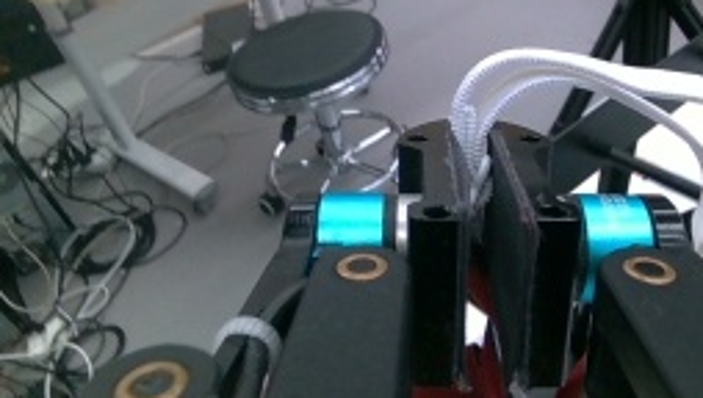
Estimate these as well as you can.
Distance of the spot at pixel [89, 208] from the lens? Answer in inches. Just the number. 65.9
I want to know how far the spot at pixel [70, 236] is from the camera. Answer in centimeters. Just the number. 154.0
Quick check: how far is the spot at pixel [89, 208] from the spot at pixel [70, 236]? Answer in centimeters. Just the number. 14.9
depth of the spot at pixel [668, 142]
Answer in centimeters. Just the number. 43.7
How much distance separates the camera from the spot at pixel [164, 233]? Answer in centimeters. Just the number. 154.2
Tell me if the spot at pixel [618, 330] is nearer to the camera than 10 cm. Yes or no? Yes.
